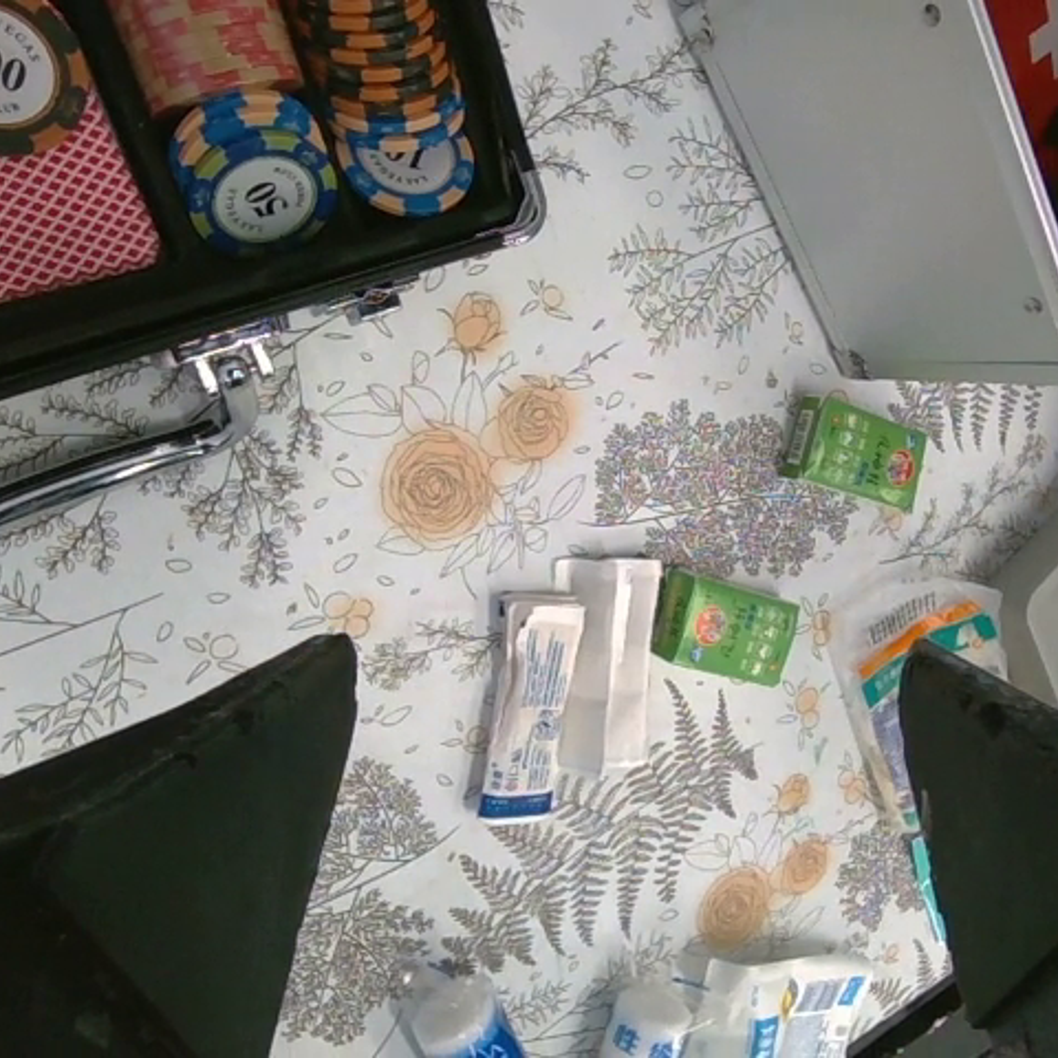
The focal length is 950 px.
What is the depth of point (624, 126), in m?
0.334
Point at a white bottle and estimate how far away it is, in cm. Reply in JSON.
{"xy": [651, 1008], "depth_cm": 38.1}
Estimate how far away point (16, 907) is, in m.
0.068
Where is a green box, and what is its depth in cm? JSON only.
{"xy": [721, 627], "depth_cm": 37.2}
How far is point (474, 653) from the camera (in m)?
0.339
